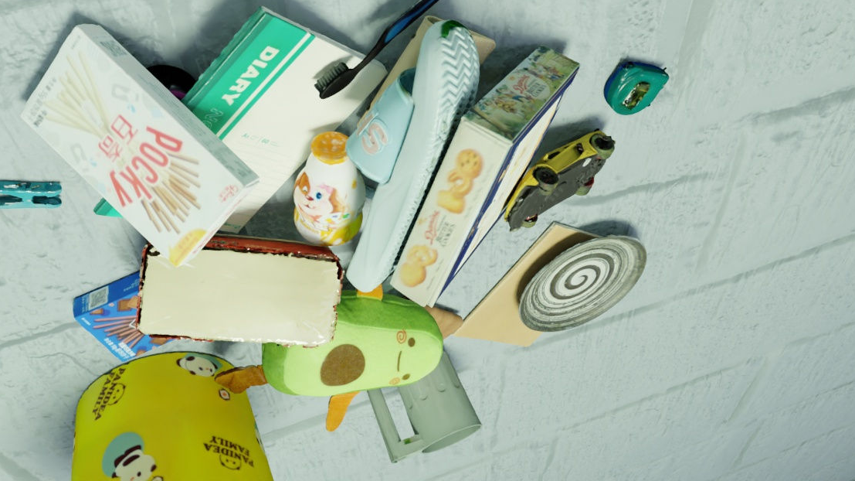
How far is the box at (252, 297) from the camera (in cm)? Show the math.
Edge pixels: (140, 282), (340, 297)
Physical size ≈ 17.5 cm
Apparent size = √((340 - 140)² + (297 - 282)²) = 201 px
Focal length ≈ 710 px
Depth = focal length · physical size / apparent size = 710 · 17.5 / 201 = 61.8 cm
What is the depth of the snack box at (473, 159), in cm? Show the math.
Edge pixels: (547, 47), (413, 301)
Physical size ≈ 24.7 cm
Apparent size = √((547 - 413)² + (301 - 47)²) = 287 px
Depth = focal length · physical size / apparent size = 710 · 24.7 / 287 = 61.1 cm
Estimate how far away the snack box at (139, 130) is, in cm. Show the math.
Edge pixels: (51, 62), (221, 226)
Physical size ≈ 16.3 cm
Apparent size = √((221 - 51)² + (226 - 62)²) = 236 px
Depth = focal length · physical size / apparent size = 710 · 16.3 / 236 = 49.0 cm
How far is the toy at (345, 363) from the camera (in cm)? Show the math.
Edge pixels: (215, 380), (444, 336)
Physical size ≈ 24.3 cm
Apparent size = √((444 - 215)² + (380 - 336)²) = 233 px
Depth = focal length · physical size / apparent size = 710 · 24.3 / 233 = 74.0 cm
